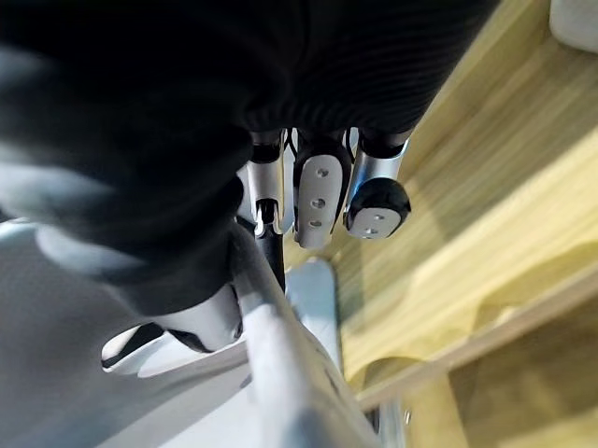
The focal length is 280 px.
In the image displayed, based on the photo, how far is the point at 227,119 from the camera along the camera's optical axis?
0.182 ft

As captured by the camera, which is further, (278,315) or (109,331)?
(109,331)

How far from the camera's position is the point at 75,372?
0.279 ft

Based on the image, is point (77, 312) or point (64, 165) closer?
point (64, 165)

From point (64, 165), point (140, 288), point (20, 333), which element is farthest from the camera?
point (20, 333)

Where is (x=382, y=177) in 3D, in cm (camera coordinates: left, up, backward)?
(-3.5, 2.1, -10.6)

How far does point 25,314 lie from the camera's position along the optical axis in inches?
3.43

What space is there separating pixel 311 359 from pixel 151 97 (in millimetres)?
64

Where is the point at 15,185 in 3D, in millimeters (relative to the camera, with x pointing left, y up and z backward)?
(46, 8, -47)

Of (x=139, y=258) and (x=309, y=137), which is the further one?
(x=309, y=137)

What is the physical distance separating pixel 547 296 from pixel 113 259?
17.8 cm

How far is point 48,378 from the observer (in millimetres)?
83

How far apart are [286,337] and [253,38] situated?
0.062m

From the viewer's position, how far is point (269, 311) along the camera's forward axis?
7.4 centimetres

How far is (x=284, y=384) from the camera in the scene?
0.061 meters

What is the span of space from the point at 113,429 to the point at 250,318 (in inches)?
3.01

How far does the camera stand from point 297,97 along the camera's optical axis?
0.203 feet

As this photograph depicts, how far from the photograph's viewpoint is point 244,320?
0.245 feet

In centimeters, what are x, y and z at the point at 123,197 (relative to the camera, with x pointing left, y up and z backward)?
(3.0, 0.7, -5.0)

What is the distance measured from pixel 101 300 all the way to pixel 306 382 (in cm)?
6.9

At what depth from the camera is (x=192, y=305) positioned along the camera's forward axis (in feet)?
0.262

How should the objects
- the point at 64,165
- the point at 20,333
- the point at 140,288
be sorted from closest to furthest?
1. the point at 64,165
2. the point at 140,288
3. the point at 20,333
